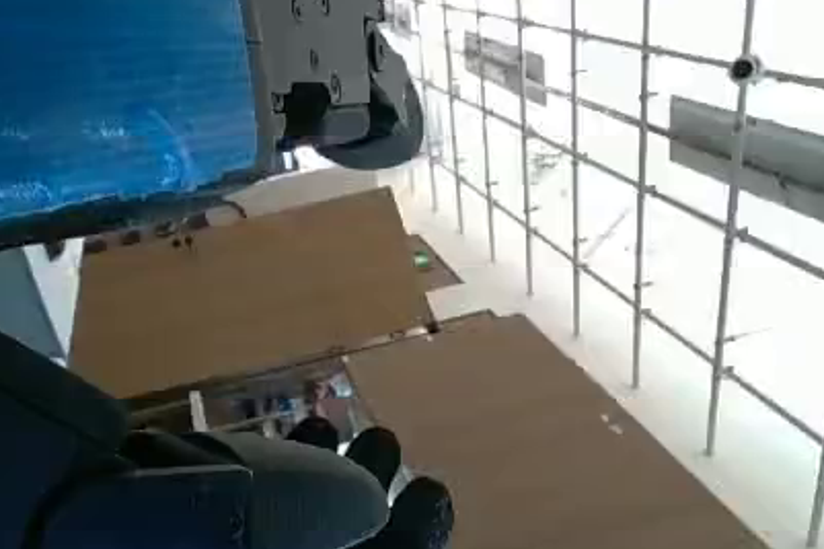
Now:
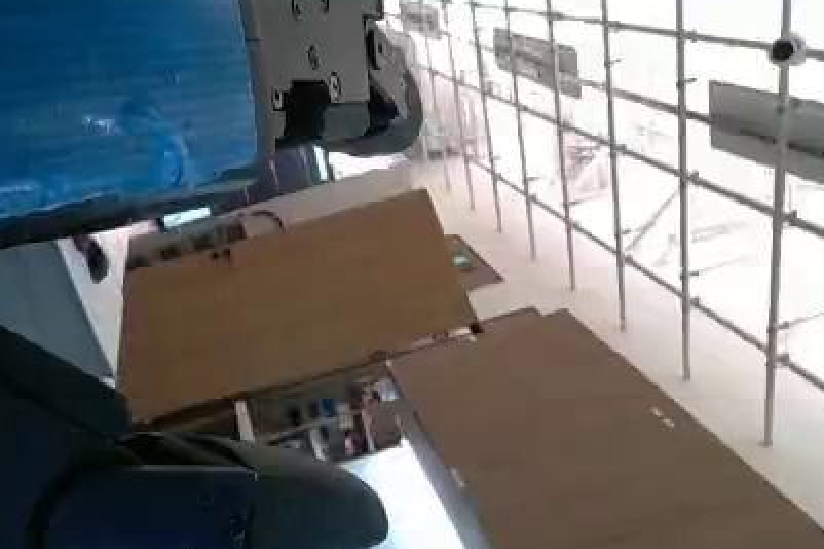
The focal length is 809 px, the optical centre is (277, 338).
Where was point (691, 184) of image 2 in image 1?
[648, 196]
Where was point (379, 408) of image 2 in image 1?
[333, 403]
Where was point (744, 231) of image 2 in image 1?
[697, 245]
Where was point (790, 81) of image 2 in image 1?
[747, 100]
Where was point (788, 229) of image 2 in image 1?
[739, 245]
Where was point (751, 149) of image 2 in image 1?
[707, 164]
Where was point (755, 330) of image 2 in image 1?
[702, 341]
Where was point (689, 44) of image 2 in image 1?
[653, 58]
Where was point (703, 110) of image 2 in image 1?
[664, 123]
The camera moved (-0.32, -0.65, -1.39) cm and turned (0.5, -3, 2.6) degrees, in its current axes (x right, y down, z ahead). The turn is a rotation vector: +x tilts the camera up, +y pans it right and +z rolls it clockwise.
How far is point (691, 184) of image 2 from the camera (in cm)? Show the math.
In image 1: (648, 196)
Lens distortion: small
With the camera's turn undone = (648, 196) rotated by (-0.5, 3, -2.6) degrees = (693, 182)
Disparity in x = 693 - 691 = 2 px, too small to triangulate
Depth ≈ 352.7 cm
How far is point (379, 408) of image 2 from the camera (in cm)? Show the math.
In image 1: (333, 403)
Lens distortion: small
With the camera's turn undone = (333, 403) rotated by (-0.5, 3, -2.6) degrees = (379, 407)
Disparity in y = 407 - 408 = -1 px, too small to triangulate
Depth ≈ 379.3 cm
